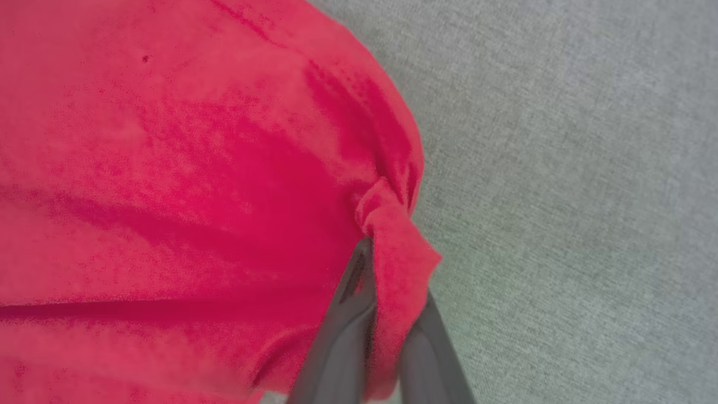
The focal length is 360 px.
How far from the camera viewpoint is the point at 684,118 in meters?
0.147

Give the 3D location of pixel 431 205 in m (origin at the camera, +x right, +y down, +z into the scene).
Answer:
(0.027, 0.001, 0.138)

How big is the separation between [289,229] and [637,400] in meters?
0.156

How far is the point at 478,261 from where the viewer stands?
13.9 centimetres

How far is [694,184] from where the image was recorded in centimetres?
14.6

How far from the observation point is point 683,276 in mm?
146

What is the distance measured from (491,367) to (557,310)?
0.112 feet

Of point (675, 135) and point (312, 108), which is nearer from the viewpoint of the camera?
point (312, 108)

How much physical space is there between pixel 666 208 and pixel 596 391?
0.263ft

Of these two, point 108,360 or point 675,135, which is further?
point 675,135

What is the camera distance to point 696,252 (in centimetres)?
14.6

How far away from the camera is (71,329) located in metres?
0.128

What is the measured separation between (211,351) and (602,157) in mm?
163

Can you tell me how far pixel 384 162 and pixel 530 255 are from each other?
0.069 meters

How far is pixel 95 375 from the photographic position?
0.418 feet

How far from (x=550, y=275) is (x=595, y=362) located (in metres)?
0.040

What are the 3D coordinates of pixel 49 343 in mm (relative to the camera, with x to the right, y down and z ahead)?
(-104, 48, 127)

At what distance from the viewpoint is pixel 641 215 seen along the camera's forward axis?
0.473 feet

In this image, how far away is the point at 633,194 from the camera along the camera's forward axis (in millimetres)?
144

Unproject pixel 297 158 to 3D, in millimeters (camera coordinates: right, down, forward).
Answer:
(-21, -15, 128)
